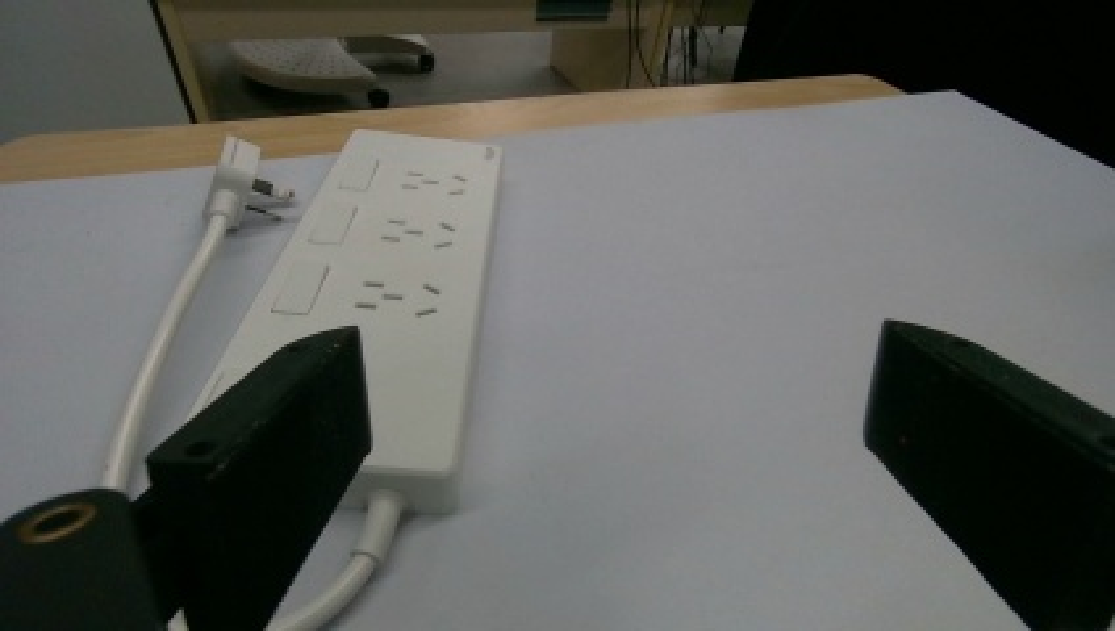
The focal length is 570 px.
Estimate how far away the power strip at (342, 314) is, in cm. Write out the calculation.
Physical size ≈ 8.7 cm
Endpoints: (254, 302), (478, 334)
Size in pixels = √((478 − 254)² + (334 − 302)²) = 226 px
Distance = focal length × physical size / size in pixels = 570 × 8.7 / 226 = 21.9 cm
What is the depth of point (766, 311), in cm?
29.2
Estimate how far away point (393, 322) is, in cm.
21.9
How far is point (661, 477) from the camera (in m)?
0.214
